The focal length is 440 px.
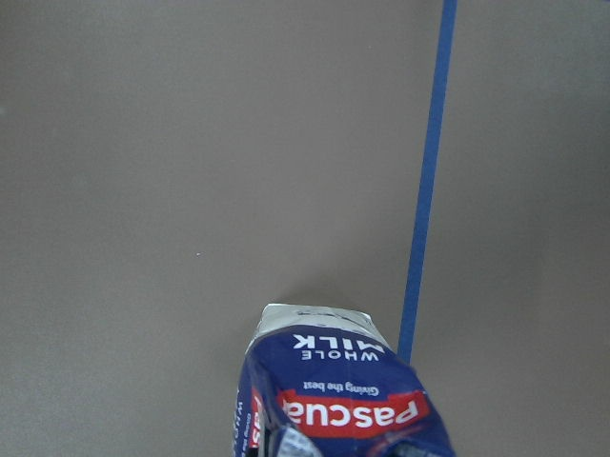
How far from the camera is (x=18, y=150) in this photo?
306 mm

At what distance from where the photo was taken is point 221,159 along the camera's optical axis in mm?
313

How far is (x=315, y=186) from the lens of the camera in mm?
315

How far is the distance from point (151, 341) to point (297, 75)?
0.214 meters

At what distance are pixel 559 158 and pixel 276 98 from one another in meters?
0.211

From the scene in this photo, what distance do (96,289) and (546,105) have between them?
0.348 m

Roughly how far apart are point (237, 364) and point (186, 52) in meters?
0.223

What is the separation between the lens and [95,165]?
1.012ft

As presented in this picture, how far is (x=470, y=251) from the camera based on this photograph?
320 mm

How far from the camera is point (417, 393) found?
7.07 inches

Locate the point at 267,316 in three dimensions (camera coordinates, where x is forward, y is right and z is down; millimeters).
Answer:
(280, -24, 54)

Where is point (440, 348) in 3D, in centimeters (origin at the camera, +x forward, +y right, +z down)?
(31.8, 9.7, 8.5)

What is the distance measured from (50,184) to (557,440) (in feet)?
1.332

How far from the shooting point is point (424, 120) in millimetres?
320

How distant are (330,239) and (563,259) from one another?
172mm

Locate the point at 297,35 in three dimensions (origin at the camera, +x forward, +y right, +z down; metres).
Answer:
(0.316, -0.005, -0.140)

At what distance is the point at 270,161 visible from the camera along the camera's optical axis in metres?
0.314

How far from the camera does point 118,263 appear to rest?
1.011 feet
